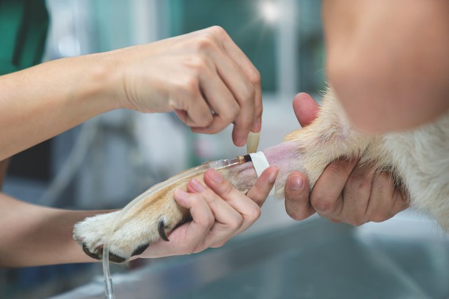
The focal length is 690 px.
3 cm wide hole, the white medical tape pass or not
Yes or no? Yes.
